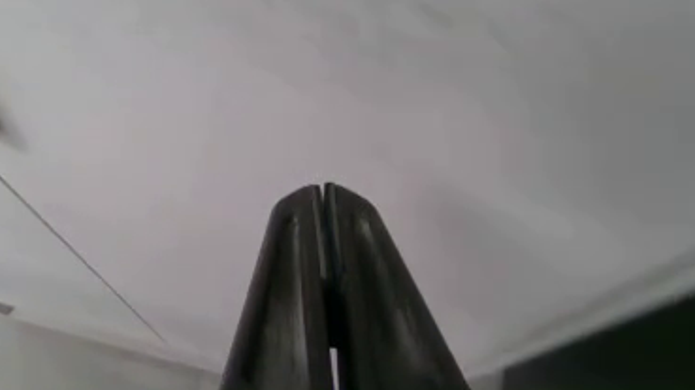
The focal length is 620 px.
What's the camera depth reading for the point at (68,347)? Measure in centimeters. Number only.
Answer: 80.5
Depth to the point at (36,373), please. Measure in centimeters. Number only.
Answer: 77.9
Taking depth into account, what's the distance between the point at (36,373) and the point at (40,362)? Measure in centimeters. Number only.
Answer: 1.6
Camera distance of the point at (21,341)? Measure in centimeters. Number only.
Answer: 79.7
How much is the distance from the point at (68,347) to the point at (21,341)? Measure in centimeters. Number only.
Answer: 6.7
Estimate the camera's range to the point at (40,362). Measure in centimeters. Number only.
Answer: 78.7
